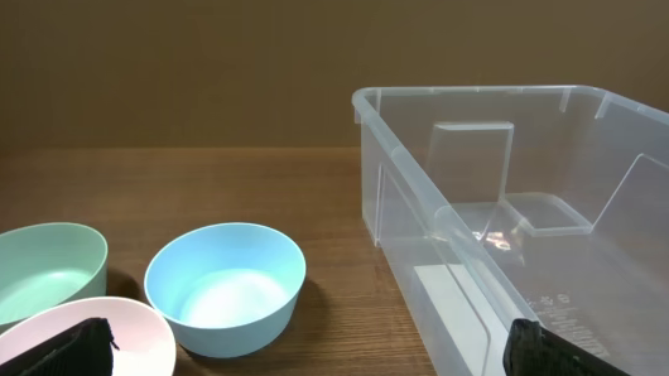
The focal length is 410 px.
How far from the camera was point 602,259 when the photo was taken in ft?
1.351

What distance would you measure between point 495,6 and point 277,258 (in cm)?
43.2

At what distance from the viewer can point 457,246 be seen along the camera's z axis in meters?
0.200

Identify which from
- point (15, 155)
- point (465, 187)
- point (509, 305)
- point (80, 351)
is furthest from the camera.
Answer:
point (15, 155)

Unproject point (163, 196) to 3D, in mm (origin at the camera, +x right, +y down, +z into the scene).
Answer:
(-205, 10, 479)

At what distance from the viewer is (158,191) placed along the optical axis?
49.1cm

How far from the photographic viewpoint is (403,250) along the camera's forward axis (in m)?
0.324

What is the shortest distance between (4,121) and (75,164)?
0.425ft

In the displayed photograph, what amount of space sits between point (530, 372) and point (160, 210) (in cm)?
43.9

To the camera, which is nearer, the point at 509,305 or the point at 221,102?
the point at 509,305

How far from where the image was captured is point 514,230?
1.467ft

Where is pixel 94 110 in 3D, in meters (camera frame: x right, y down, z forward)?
(-0.339, -0.110, 0.558)

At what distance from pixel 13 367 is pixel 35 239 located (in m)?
0.345

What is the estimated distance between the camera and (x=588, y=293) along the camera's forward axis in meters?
0.367

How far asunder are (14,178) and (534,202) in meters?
0.649

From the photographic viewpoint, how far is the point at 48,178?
50.4 centimetres

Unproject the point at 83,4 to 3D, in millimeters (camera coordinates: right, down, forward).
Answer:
(-310, -227, 490)

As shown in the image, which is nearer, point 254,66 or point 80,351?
point 80,351

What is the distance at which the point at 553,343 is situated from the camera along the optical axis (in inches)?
3.16

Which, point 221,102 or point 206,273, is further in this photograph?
point 221,102

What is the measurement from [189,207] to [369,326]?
0.826ft

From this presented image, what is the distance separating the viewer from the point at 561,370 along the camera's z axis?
3.02 inches

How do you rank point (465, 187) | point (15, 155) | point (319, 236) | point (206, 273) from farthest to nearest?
point (15, 155) → point (465, 187) → point (319, 236) → point (206, 273)
